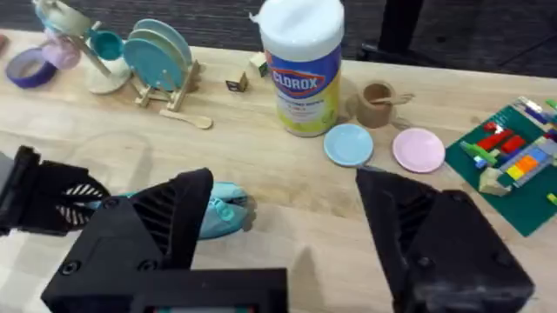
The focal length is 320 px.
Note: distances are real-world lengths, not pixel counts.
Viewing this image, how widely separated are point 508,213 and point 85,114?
0.76 metres

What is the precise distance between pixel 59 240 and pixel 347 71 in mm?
580

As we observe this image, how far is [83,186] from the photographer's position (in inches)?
16.62

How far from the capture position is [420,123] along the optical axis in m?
0.55

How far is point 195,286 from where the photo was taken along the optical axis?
3.78 inches

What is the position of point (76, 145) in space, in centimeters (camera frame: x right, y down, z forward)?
(-39.1, -1.2, 60.3)

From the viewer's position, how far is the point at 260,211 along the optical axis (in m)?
0.50

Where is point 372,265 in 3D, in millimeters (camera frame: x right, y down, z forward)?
(127, 160, 447)

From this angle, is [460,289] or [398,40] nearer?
[460,289]

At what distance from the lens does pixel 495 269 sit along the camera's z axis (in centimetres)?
10.3

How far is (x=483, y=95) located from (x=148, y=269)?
61.8 centimetres

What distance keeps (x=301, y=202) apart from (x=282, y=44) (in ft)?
0.80

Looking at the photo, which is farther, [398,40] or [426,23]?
[426,23]

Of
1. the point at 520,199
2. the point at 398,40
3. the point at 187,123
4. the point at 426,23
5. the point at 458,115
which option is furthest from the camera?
the point at 426,23

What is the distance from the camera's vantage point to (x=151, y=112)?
2.032ft

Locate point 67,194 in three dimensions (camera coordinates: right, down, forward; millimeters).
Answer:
(-273, 54, 405)

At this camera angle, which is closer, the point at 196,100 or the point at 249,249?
the point at 249,249

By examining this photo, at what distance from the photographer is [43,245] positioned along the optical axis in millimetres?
514

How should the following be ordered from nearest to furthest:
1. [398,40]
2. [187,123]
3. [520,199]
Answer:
1. [520,199]
2. [187,123]
3. [398,40]

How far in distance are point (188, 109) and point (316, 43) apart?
1.079 ft

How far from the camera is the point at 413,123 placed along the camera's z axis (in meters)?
0.55

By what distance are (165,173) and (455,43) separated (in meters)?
1.78

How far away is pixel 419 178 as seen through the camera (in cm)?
49.9
